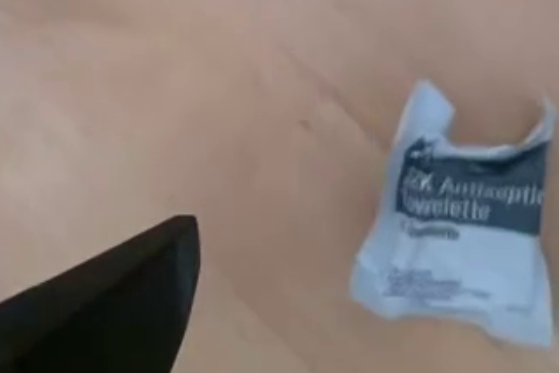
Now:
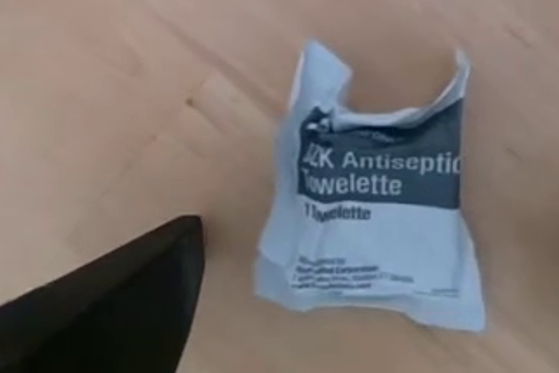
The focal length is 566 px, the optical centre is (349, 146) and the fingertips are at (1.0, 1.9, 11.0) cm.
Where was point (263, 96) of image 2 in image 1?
[370, 124]
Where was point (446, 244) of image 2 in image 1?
[524, 267]
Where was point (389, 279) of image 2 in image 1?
[470, 294]
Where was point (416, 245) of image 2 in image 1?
[497, 265]
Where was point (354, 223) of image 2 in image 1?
[444, 242]
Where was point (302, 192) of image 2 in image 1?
[399, 210]
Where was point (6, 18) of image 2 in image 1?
[152, 40]
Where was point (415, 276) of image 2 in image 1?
[493, 293]
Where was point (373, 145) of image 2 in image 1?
[468, 174]
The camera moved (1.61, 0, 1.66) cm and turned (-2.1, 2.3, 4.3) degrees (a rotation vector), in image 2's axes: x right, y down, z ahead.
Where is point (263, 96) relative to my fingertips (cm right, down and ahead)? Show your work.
In image 1: (370, 124)
Lens distortion: small
With the camera's turn undone = (370, 124) rotated by (2.1, -2.3, -4.3) degrees = (345, 103)
Shift in x = 345 - 263 = 82 px
Pixels from centre = 345 - 349 = -4 px
Depth = (focal length * move right - pixels from centre * move ahead) / shift = (566 * 1.61 - (-4) * 1.66) / 82 = (911.26 - (-6.64)) / 82 = 917.9 / 82 = 11.2 cm
Right of the camera = (x - centre x) * depth / focal length = (263 - 349) * 11.2 / 566 = -1.7 cm
Down from the camera = (y - centre y) * depth / focal length = (96 - 146) * 11.2 / 566 = -1.0 cm
Offset = (right, down, depth) - fingertips = (-1.7, -1.0, 11.2) - (1.0, 1.9, 11.0) = (-2.7, -2.9, 0.2) cm
Would the fingertips close on that exact spot? no
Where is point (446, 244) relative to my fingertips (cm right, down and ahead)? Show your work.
In image 1: (524, 267)
Lens distortion: small
With the camera's turn undone = (524, 267) rotated by (2.1, -2.3, -4.3) degrees = (506, 232)
Shift in x = 506 - 446 = 60 px
Pixels from centre = 506 - 349 = 157 px
Depth = (focal length * move right - pixels from centre * move ahead) / shift = (566 * 1.61 - 157 * 1.66) / 60 = (911.26 - 260.62) / 60 = 650.64 / 60 = 10.8 cm
Right of the camera = (x - centre x) * depth / focal length = (446 - 349) * 10.8 / 566 = 1.9 cm
Down from the camera = (y - centre y) * depth / focal length = (244 - 146) * 10.8 / 566 = 1.9 cm
Offset = (right, down, depth) - fingertips = (1.9, 1.9, 10.8) - (1.0, 1.9, 11.0) = (0.9, 0.0, -0.2) cm
Would the fingertips close on that exact spot? yes
